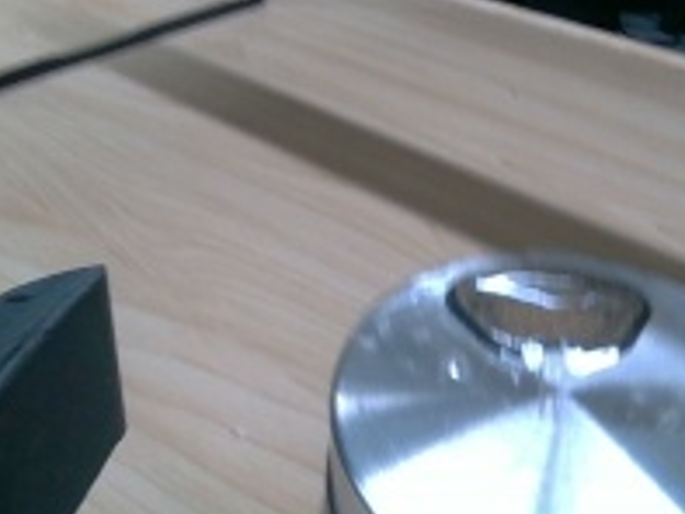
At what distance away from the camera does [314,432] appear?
23.0 centimetres

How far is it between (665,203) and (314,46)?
0.235 metres

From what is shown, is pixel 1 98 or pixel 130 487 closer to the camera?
pixel 130 487

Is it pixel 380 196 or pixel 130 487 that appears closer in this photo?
pixel 130 487

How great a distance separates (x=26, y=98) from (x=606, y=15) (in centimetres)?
187.2

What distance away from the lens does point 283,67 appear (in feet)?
1.438

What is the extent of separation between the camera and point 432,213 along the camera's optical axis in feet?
1.048

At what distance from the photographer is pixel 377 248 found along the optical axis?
299mm

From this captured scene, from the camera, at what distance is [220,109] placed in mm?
397

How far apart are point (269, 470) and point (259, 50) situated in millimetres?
301

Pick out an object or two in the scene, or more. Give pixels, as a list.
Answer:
- steel-lidded jar (568,460)

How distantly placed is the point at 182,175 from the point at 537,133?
174mm

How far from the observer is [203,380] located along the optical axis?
0.249 meters

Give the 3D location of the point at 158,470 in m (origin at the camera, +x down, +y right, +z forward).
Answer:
(0.062, -0.053, 0.223)

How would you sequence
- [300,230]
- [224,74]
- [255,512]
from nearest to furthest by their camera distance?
[255,512], [300,230], [224,74]

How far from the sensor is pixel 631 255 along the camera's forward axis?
0.966 ft

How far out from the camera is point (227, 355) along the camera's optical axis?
0.843 ft

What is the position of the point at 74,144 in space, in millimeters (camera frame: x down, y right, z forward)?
(-54, -128, 371)
